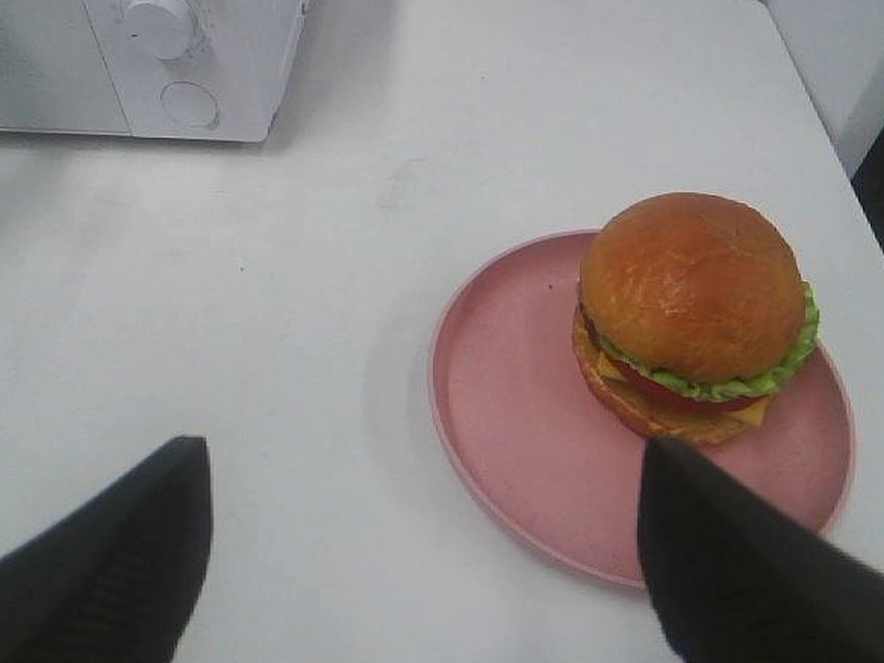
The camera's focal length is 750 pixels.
[request] By how much, and which way, is the burger located at [694, 312] off to the side of the gripper? Roughly is fine. Don't use digits. If something is missing from the image, reply "not visible".
[reply] right: twelve centimetres
[request] what's the forward distance to the pink plate located at [504, 398] from the fingertips along the tool axis
Roughly is fine. Don't use digits. If something is missing from the image, reply "not visible".
[reply] twenty-five centimetres
